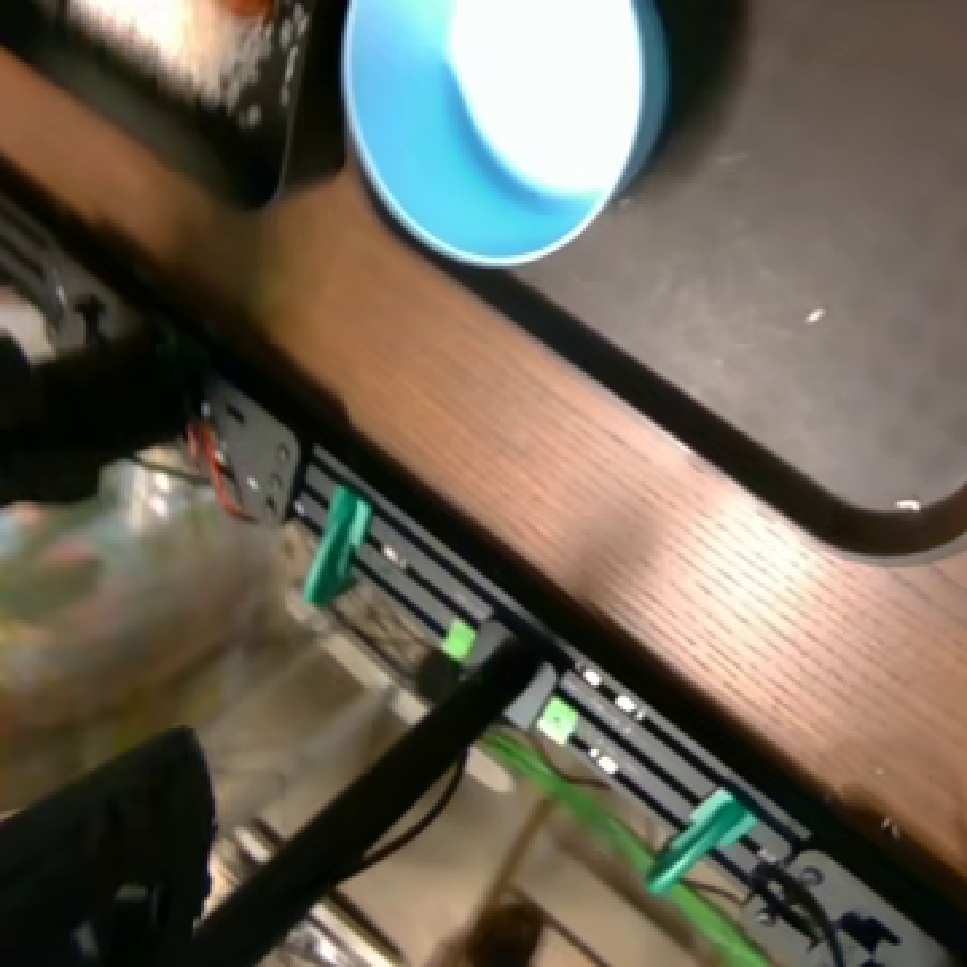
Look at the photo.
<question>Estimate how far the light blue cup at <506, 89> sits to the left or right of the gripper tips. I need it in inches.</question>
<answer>1.2 inches left</answer>
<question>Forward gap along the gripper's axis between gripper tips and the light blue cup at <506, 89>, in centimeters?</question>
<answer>29.5 centimeters</answer>
